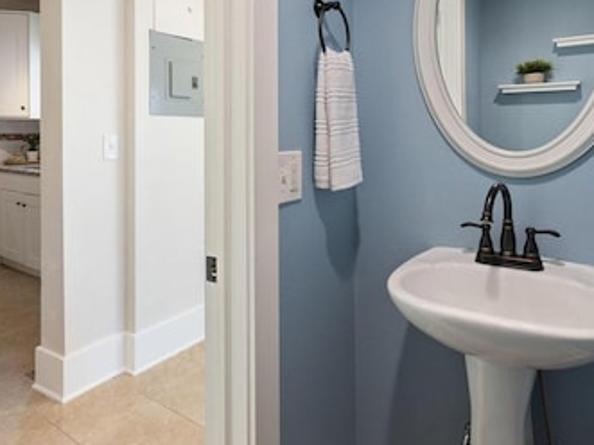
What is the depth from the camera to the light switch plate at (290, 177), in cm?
117.4
